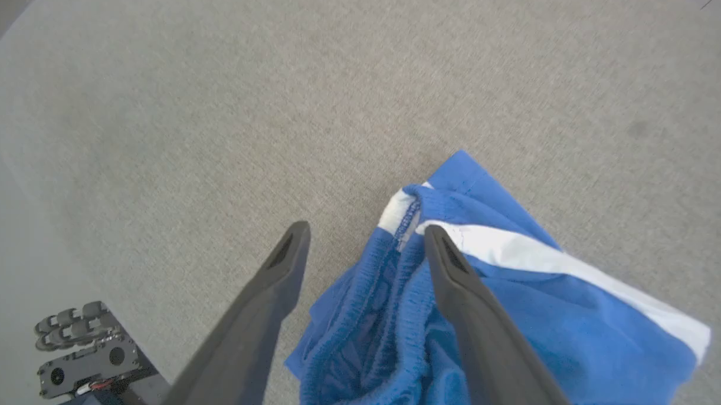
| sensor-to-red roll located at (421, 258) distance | red roll not visible |
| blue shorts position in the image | (538, 322) |
